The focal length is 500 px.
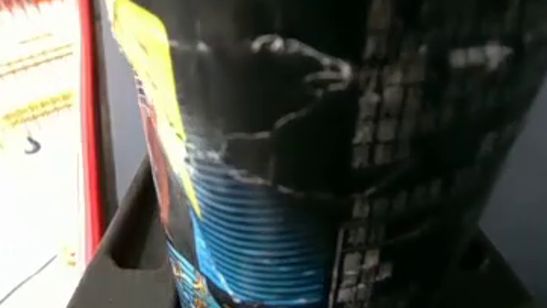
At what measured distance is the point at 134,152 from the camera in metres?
0.273

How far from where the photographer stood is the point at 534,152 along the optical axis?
270mm

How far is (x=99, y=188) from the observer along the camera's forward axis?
0.841 ft

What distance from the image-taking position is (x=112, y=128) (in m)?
0.287
